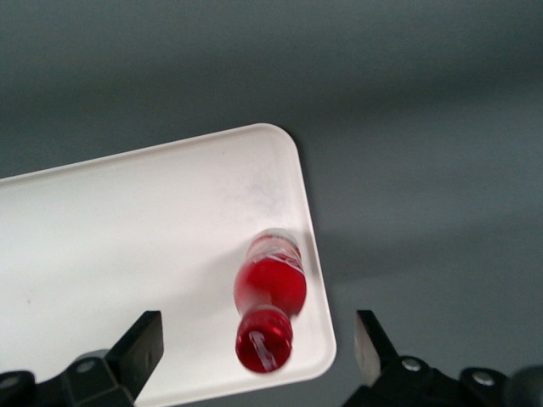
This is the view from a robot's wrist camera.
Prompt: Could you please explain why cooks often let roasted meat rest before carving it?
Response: Resting helps the meat keep more of its juices when it is cut.

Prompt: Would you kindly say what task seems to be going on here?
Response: The gripper seems to be either about to pick up the red bottle or to have just put it down on the tray.

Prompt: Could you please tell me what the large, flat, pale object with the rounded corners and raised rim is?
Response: It is a cream-coloured tray.

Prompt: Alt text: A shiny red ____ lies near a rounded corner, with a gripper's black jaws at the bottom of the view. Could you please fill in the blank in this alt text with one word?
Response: Bottle

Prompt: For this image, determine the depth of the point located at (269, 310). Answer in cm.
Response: 16.8

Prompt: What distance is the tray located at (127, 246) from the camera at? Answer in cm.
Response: 33.6

